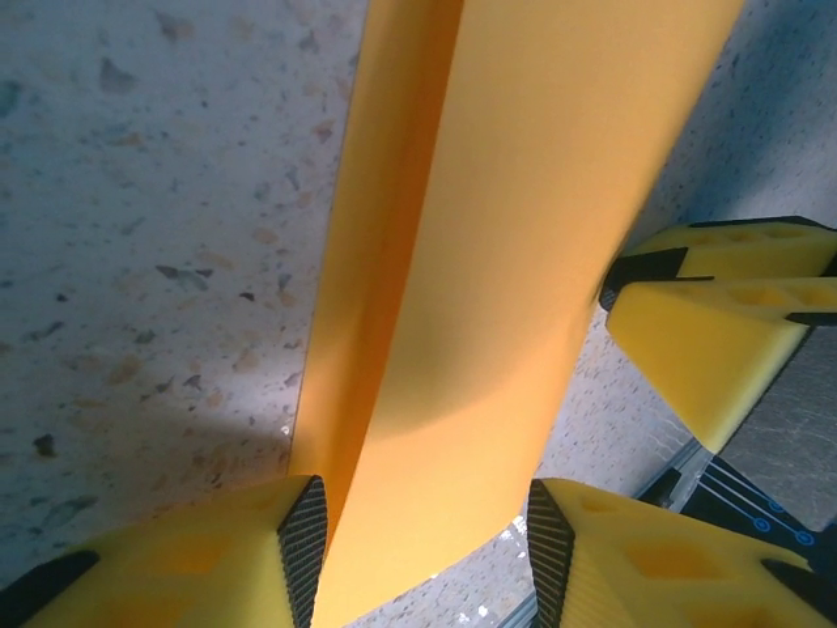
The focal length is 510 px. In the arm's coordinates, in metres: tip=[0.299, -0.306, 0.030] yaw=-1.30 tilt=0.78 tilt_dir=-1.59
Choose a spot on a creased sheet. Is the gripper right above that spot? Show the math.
Creased sheet: pixel (523, 262)
Going straight down, the gripper lands at: (369, 445)
Offset right in the picture ≈ 0.043 m
Offset up in the picture ≈ 0.027 m
Picture right, in the arm's axes = (cos(yaw), sin(yaw)) = (cos(-1.30), sin(-1.30)) = (0.267, -0.964)
Picture up, in the arm's axes = (-sin(yaw), cos(yaw)) = (0.964, 0.267)
Move = offset right × picture right + offset up × picture up = 0.043 × (0.267, -0.964) + 0.027 × (0.964, 0.267) = (0.038, -0.034) m
Goal = tip + move = (0.299, -0.306) + (0.038, -0.034) = (0.337, -0.340) m
Length of the move = √(0.038² + (-0.034)²) = 0.051 m
Lined up (within 0.02 m)? 0.051 ≥ 0.02, so no
